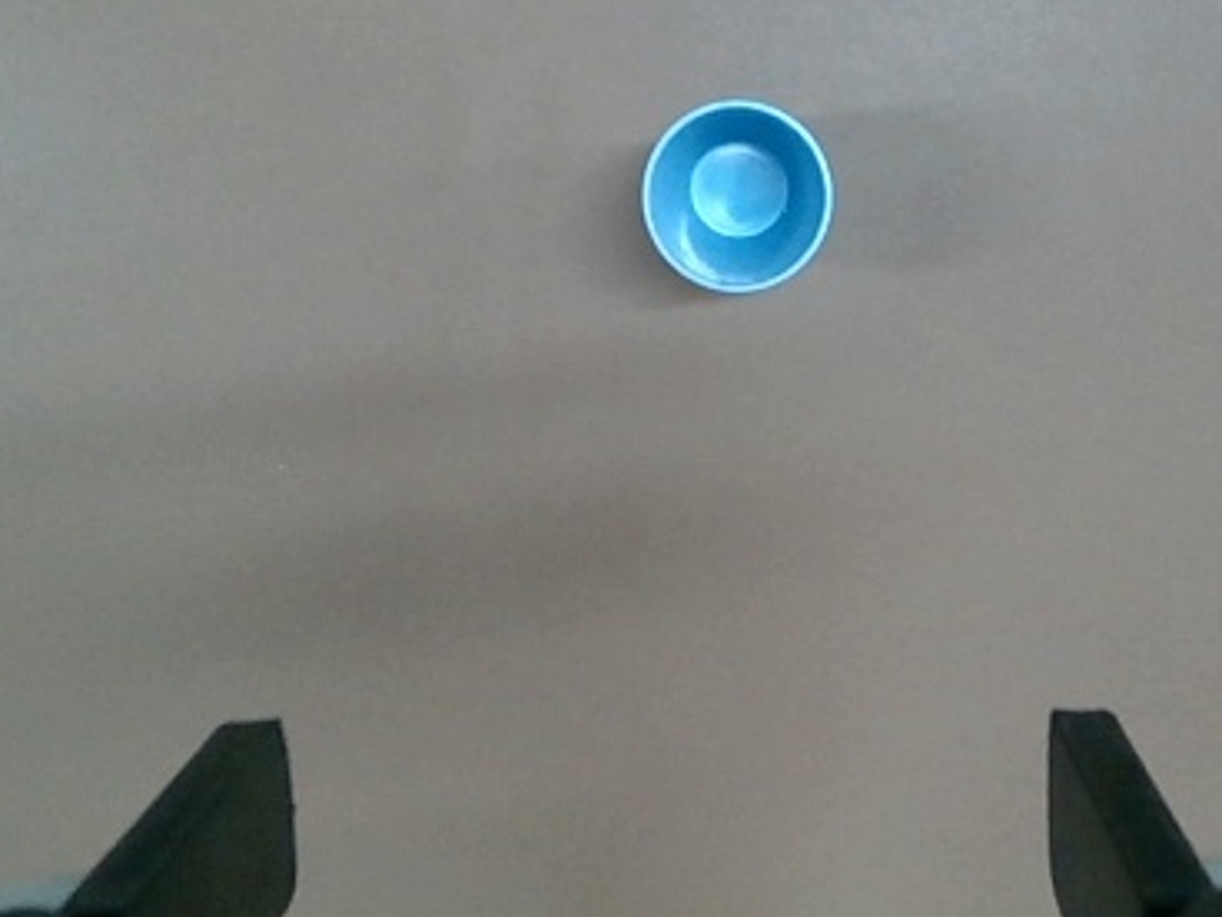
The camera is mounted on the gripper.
1. What gripper opening do I need for the light-blue cup? I need it in centimeters. Just the number.
8.4
2. Range to the light-blue cup? I need it in centimeters. Just the number.
60.2
